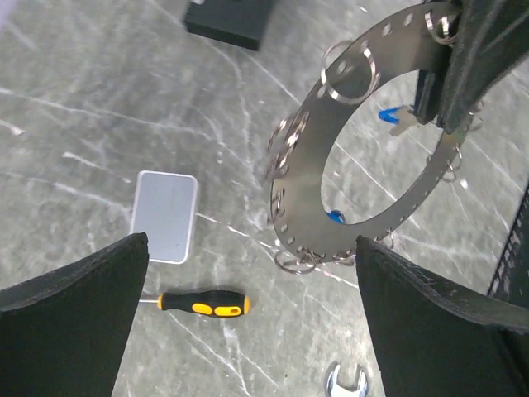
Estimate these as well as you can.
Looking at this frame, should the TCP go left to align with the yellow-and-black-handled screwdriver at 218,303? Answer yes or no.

yes

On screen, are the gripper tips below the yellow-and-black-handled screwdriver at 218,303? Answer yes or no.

No.

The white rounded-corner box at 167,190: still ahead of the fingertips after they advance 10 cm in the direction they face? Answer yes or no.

yes

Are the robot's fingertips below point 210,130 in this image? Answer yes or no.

Yes.

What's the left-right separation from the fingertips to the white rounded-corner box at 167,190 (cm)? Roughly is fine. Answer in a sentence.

The sideways correction needed to align the end effector with the white rounded-corner box at 167,190 is 11 cm left.

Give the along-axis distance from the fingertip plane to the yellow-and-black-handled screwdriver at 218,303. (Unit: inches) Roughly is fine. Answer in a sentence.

Ignoring sideways offset, the yellow-and-black-handled screwdriver at 218,303 is ahead of the fingertips along the approach axis by 3 in.

